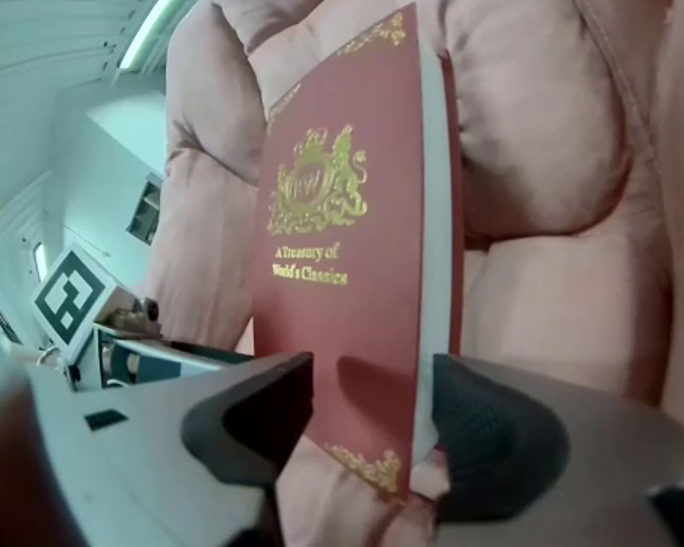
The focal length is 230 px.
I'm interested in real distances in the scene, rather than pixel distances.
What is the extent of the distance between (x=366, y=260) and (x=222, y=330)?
0.249m

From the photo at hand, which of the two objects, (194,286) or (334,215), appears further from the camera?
(194,286)

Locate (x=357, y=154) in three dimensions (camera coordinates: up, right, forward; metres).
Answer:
(0.055, 0.006, 0.097)

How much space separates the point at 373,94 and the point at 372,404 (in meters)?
0.146

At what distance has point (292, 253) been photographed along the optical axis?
0.132 metres

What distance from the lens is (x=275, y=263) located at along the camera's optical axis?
0.472 ft

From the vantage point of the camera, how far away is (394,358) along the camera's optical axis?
89mm

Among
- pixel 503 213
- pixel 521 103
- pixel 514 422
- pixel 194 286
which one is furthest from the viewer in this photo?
pixel 194 286

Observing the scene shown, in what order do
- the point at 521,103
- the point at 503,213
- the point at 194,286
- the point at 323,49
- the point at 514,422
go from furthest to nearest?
the point at 194,286, the point at 323,49, the point at 503,213, the point at 521,103, the point at 514,422

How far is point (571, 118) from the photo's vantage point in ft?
0.190

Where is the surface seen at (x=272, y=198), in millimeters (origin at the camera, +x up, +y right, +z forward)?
(49, -47, 145)

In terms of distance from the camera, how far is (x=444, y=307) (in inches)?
3.41

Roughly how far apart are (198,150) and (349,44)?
0.911 feet

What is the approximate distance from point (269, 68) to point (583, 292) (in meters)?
0.354

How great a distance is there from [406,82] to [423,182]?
5.0 cm

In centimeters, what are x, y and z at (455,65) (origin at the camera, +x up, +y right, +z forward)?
(12.1, 6.4, 9.0)

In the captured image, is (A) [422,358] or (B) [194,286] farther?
(B) [194,286]

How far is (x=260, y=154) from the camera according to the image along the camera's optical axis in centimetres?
28.4

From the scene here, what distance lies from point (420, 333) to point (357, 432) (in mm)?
70

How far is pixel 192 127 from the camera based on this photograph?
0.260m

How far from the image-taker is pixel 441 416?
0.080 meters

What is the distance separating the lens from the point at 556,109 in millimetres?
61
